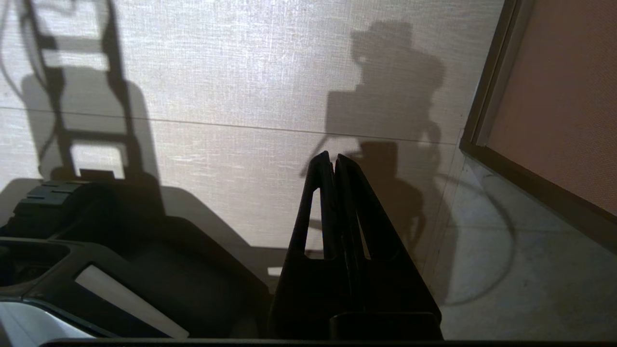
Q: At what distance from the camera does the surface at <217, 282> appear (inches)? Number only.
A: 18.0
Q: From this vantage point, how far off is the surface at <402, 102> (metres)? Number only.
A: 0.410
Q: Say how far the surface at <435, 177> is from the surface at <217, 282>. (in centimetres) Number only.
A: 35.0
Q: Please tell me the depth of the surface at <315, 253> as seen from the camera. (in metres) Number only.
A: 0.498
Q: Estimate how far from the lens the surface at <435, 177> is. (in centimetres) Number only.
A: 44.8
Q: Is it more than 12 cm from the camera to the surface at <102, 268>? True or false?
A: True
